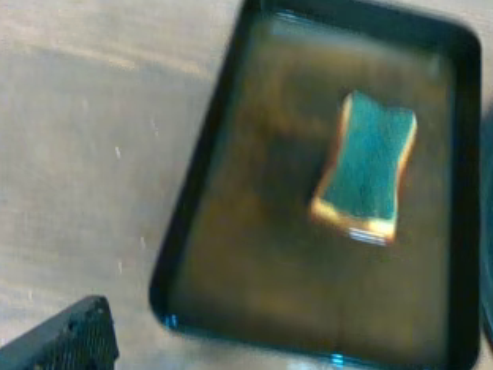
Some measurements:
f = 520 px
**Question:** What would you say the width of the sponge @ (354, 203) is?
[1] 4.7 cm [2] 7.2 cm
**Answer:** 1

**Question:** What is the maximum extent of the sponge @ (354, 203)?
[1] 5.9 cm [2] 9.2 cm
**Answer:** 2

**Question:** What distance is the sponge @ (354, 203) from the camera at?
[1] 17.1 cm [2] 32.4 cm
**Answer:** 2

